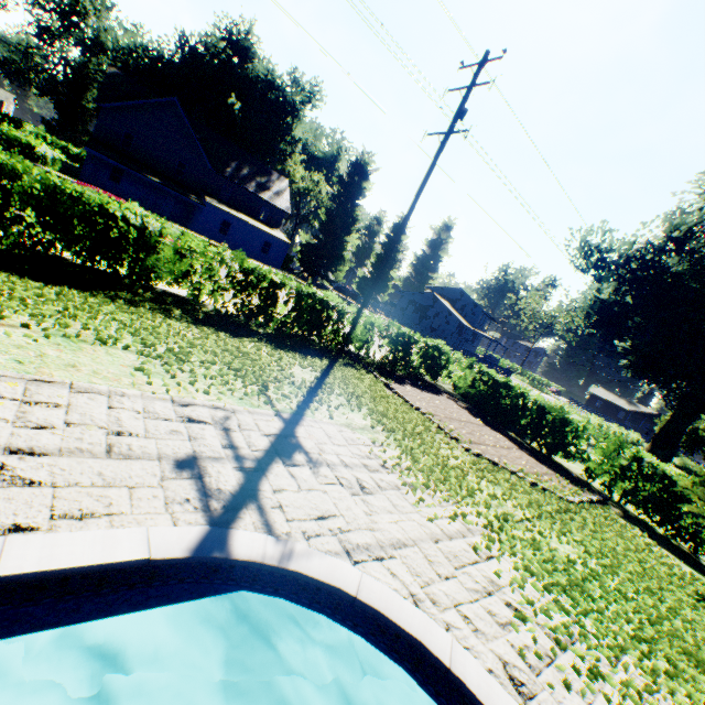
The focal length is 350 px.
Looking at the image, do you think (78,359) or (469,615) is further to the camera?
(78,359)

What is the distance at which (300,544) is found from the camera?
11.2 ft

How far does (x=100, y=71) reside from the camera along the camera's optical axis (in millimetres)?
52062

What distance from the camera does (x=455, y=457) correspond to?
7934 mm

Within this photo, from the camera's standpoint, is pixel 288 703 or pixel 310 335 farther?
pixel 310 335

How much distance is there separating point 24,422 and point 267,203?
45690 mm

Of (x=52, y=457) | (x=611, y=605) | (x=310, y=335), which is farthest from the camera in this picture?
(x=310, y=335)

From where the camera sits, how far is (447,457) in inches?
305

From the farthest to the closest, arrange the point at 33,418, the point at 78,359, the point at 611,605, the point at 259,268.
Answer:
the point at 259,268 > the point at 611,605 > the point at 78,359 > the point at 33,418

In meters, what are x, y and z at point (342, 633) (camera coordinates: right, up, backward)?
(-0.10, -2.63, -3.30)

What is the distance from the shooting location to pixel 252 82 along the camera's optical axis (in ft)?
159

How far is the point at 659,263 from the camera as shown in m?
22.0

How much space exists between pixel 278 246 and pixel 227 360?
3767 cm

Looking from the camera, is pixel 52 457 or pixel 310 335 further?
pixel 310 335

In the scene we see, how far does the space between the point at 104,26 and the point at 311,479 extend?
89.5 metres

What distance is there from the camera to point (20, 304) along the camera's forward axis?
529 centimetres

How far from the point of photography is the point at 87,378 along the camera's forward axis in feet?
14.5

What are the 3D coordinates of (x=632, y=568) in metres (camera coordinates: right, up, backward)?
(5.31, -4.10, -6.68)

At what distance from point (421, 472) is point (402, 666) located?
11.2ft

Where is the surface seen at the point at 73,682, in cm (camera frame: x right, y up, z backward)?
(-221, -261, -279)

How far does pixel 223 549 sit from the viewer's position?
2.98 meters

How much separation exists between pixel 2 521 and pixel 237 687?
8.84 ft

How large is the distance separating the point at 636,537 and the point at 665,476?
269cm
